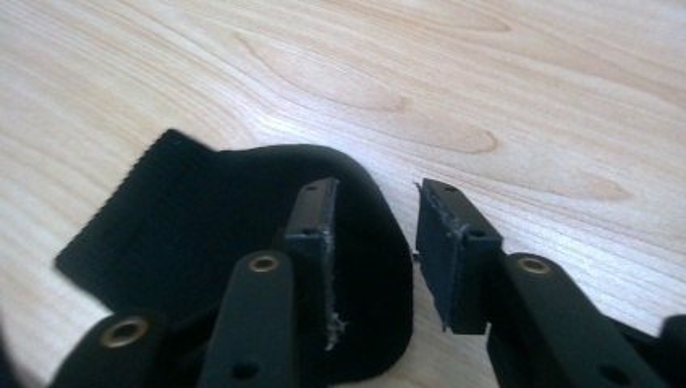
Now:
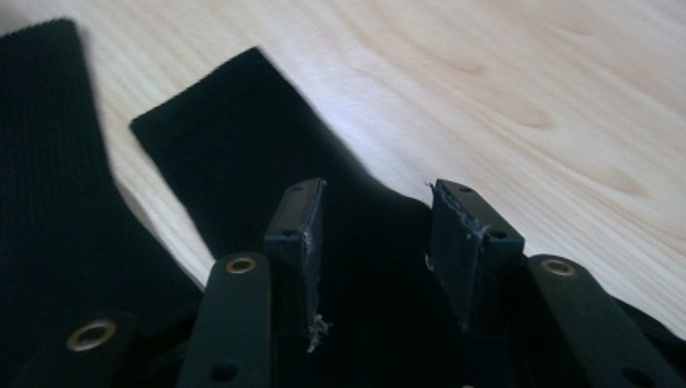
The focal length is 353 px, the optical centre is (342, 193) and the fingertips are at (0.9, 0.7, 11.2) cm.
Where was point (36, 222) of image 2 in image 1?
out of view
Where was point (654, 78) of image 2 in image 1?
[599, 56]
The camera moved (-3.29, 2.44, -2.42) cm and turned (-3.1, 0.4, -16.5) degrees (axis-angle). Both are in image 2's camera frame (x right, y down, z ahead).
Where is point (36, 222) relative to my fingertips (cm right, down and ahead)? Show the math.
Same point in image 1: out of view, so can't triangulate
Depth by eye ≈ 14.5 cm
Right of the camera = (x − centre x) × depth / focal length = (36 − 342) × 14.5 / 353 = -12.6 cm
Down from the camera = (y − centre y) × depth / focal length = (222 − 193) × 14.5 / 353 = 1.2 cm
Offset = (right, down, depth) − fingertips = (-12.6, 1.2, 14.5) − (0.9, 0.7, 11.2) = (-13.5, 0.5, 3.3) cm
Between the fingers? no
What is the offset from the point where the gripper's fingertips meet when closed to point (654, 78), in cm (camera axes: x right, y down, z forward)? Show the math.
Same point in image 1: (599, 56)
Lens distortion: small
Corrected for the turn = (599, 56) rotated by (3.1, -0.4, 16.5) degrees = (631, 115)
Disparity in y = 115 − 78 = 37 px
Pixels from centre = 115 − 193 = -78 px
Depth = (focal length × move down − pixels from centre × move ahead) / disparity = (353 × 2.44 − (-78) × (-2.42)) / 37 = (861.32 − 188.76) / 37 = 672.56 / 37 = 18.2 cm
Right of the camera = (x − centre x) × depth / focal length = (654 − 342) × 18.2 / 353 = 16.1 cm
Down from the camera = (y − centre y) × depth / focal length = (78 − 193) × 18.2 / 353 = -5.9 cm
Offset = (right, down, depth) − fingertips = (16.1, -5.9, 18.2) − (0.9, 0.7, 11.2) = (15.2, -6.6, 7.0) cm
Between the fingers? no
